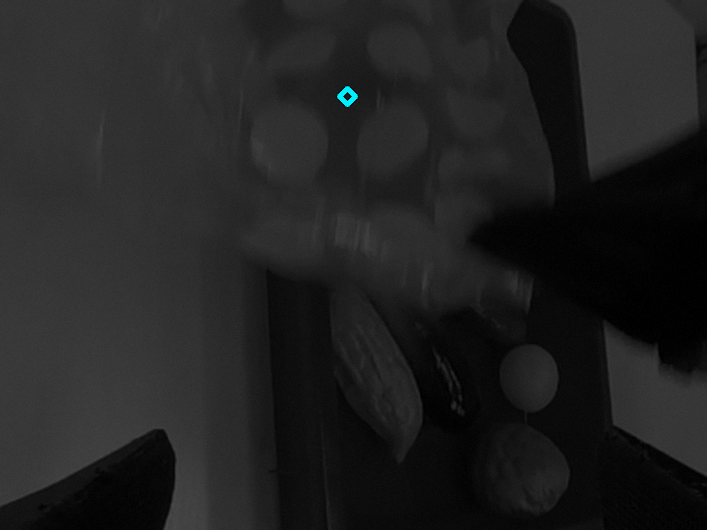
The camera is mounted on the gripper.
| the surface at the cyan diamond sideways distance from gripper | Left 10 mm. |
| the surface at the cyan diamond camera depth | 229 mm. |
